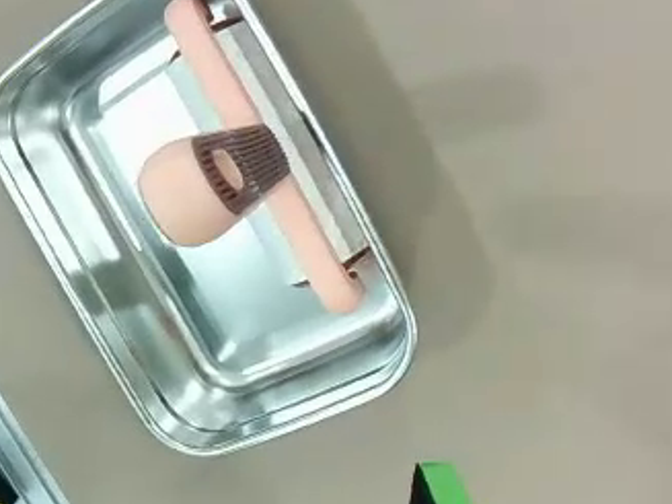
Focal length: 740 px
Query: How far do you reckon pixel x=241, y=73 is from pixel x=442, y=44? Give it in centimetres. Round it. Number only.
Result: 9
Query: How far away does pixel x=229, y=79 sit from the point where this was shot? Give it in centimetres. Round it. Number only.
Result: 26
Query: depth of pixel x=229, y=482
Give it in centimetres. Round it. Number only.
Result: 37
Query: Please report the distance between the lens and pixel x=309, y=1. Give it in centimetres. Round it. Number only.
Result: 31
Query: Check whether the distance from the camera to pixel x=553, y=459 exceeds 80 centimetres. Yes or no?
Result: no
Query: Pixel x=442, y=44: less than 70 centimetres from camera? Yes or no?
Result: yes
